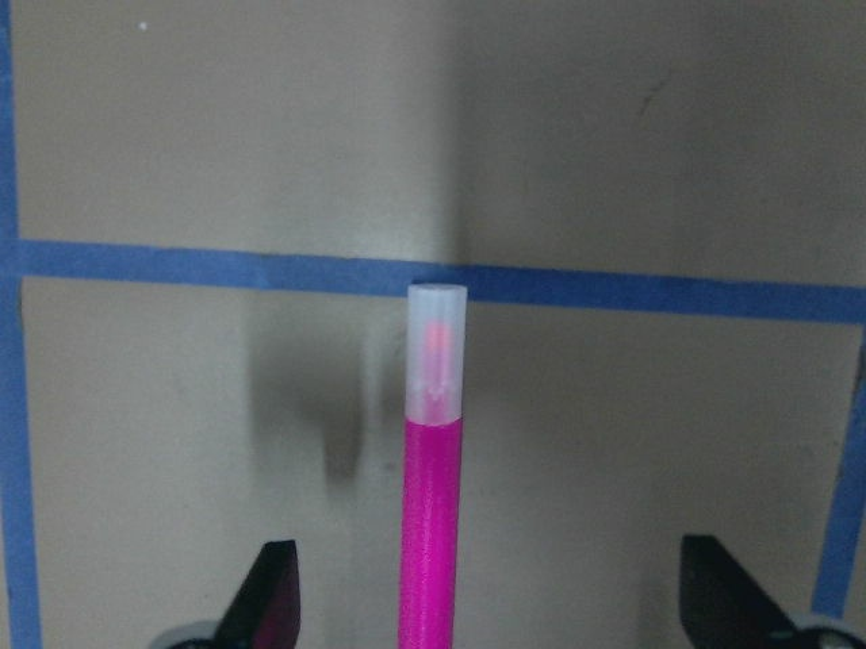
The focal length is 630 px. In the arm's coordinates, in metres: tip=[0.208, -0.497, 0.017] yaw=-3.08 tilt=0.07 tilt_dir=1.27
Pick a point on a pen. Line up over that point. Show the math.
Pen: pixel (433, 541)
Going straight down, the gripper lands at: (480, 504)
Offset right in the image ~ -0.013 m
Offset up in the image ~ 0.000 m
Image right, in the arm's axes = (cos(yaw), sin(yaw)) = (cos(-3.08), sin(-3.08)) = (-0.998, -0.062)
Image up, in the arm's axes = (-sin(yaw), cos(yaw)) = (0.062, -0.998)
Move = offset right * image right + offset up * image up = -0.013 * (-0.998, -0.062) + 0.000 * (0.062, -0.998) = (0.013, 0.001) m
New position = tip + move = (0.208, -0.497) + (0.013, 0.001) = (0.221, -0.496) m
Length of the move = sqrt(0.013**2 + 0.001**2) = 0.013 m
Lined up before moving (within 0.02 m)? 0.013 < 0.02, so yes
